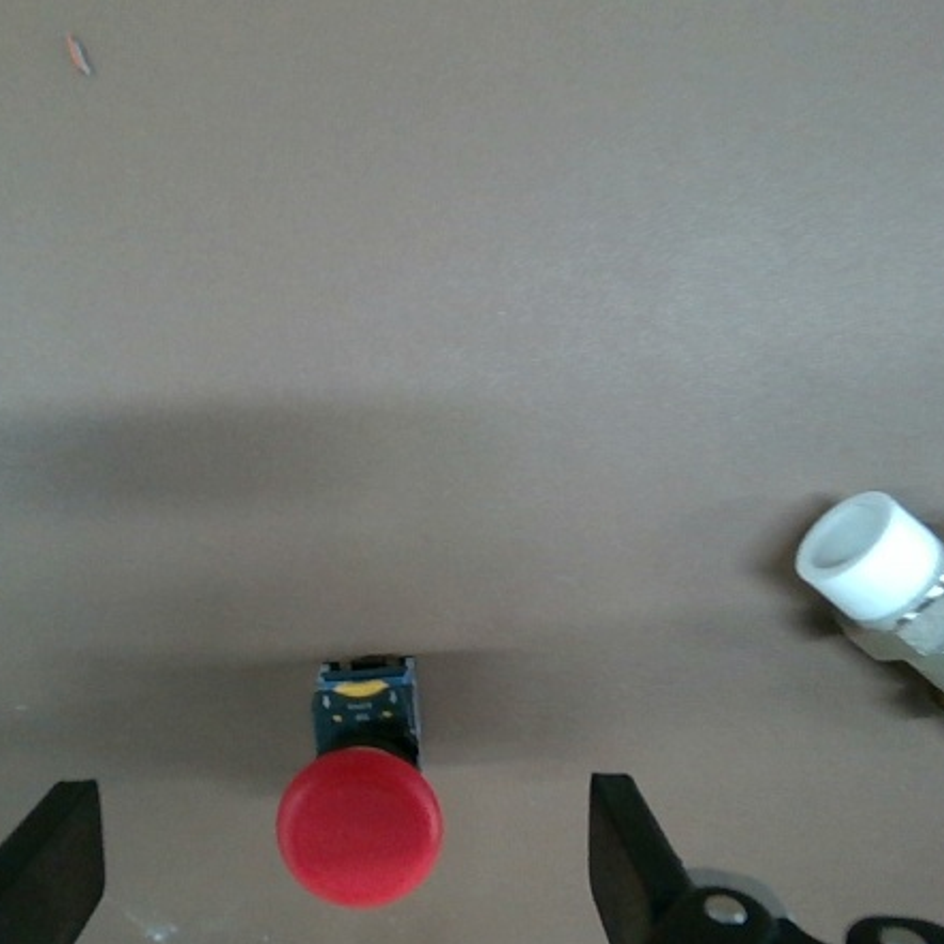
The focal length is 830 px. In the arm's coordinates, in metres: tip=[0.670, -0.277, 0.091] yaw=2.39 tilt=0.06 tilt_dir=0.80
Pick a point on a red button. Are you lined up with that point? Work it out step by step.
Red button: at (359, 816)
Going straight down, the gripper lands at: (370, 631)
Gap right in the picture ~ -0.001 m
Gap up in the picture ~ -0.020 m
Picture right, in the arm's axes = (cos(yaw), sin(yaw)) = (cos(2.39), sin(2.39)) = (-0.731, 0.683)
Picture up, in the arm's axes = (-sin(yaw), cos(yaw)) = (-0.683, -0.731)
Move = gap right * picture right + gap up * picture up = -0.001 * (-0.731, 0.683) + (-0.020) * (-0.683, -0.731) = (0.014, 0.014) m
New position = tip + move = (0.670, -0.277) + (0.014, 0.014) = (0.684, -0.263) m
Distance to move = sqrt(0.014**2 + 0.014**2) = 0.01980 m
Lined up (within 0.02 m)? 0.01980 < 0.02, so yes
